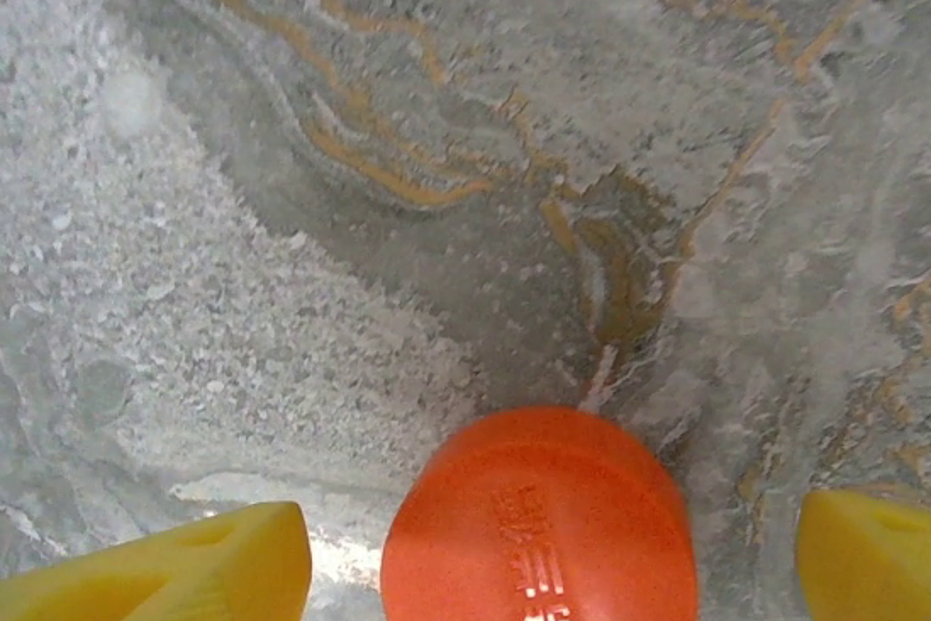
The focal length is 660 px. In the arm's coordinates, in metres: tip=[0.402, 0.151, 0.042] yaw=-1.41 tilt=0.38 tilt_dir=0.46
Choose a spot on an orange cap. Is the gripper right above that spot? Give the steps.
Orange cap: at (540, 547)
Where the gripper would land: (557, 507)
Offset right in the image ≈ -0.003 m
Offset up in the image ≈ -0.007 m
Image right, in the arm's axes = (cos(yaw), sin(yaw)) = (cos(-1.41), sin(-1.41)) = (0.160, -0.987)
Image up, in the arm's axes = (-sin(yaw), cos(yaw)) = (0.987, 0.160)
Move = offset right × image right + offset up × image up = -0.003 × (0.160, -0.987) + (-0.007) × (0.987, 0.160) = (-0.007, 0.002) m
Target = tip + move = (0.402, 0.151) + (-0.007, 0.002) = (0.395, 0.153) m
Length of the move = √((-0.007)² + 0.002²) = 0.007 m
Lined up (within 0.02 m)? 0.007 < 0.02, so yes
